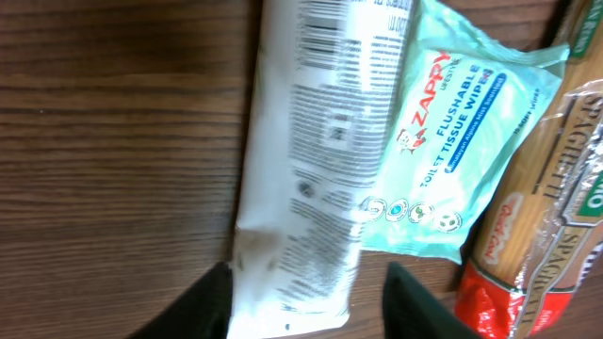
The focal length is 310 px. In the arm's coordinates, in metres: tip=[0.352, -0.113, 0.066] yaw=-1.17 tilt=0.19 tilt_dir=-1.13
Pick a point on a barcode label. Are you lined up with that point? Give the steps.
Barcode label: pixel (323, 23)
Spot straight below the gripper: (281, 204)
Offset right in the image ≈ 0.013 m
Offset up in the image ≈ 0.072 m
Image right, in the arm's axes = (cos(yaw), sin(yaw)) = (cos(-1.17), sin(-1.17)) = (0.390, -0.921)
Image up, in the arm's axes = (-sin(yaw), cos(yaw)) = (0.921, 0.390)
Move = offset right × image right + offset up × image up = 0.013 × (0.390, -0.921) + 0.072 × (0.921, 0.390) = (0.071, 0.016) m
Goal = tip + move = (0.352, -0.113) + (0.071, 0.016) = (0.423, -0.097) m
Distance to move = √(0.071² + 0.016²) = 0.073 m
Lined up (within 0.02 m)? 0.073 ≥ 0.02, so no
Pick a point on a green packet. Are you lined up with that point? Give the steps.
Green packet: pixel (480, 86)
Spot straight below the gripper: (281, 204)
Offset right in the image ≈ 0.087 m
Offset up in the image ≈ 0.048 m
Image right, in the arm's axes = (cos(yaw), sin(yaw)) = (cos(-1.17), sin(-1.17)) = (0.390, -0.921)
Image up, in the arm's axes = (-sin(yaw), cos(yaw)) = (0.921, 0.390)
Move = offset right × image right + offset up × image up = 0.087 × (0.390, -0.921) + 0.048 × (0.921, 0.390) = (0.078, -0.061) m
Goal = tip + move = (0.352, -0.113) + (0.078, -0.061) = (0.430, -0.174) m
Distance to move = √(0.078² + (-0.061)²) = 0.099 m
Lined up (within 0.02 m)? 0.099 ≥ 0.02, so no
